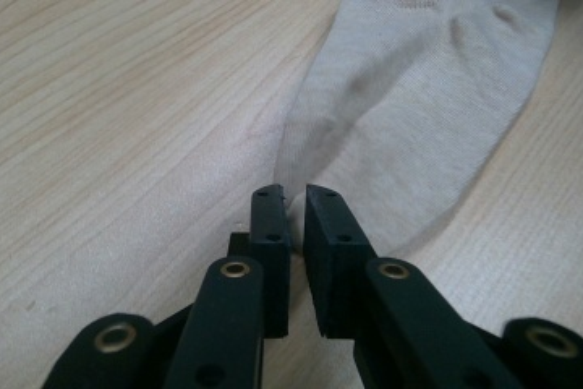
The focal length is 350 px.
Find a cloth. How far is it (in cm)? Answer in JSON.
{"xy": [420, 83], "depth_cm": 13.6}
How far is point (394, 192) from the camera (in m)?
0.109
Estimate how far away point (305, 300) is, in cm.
9.7
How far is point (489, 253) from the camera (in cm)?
11.9
